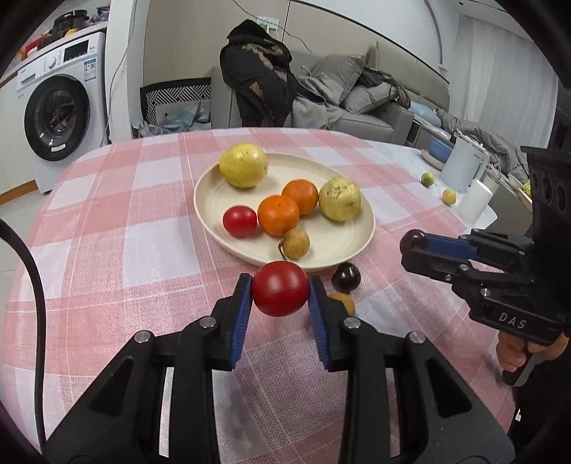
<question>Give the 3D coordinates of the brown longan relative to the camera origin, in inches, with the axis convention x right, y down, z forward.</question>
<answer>(0.5, 0.6, 7.0)</answer>
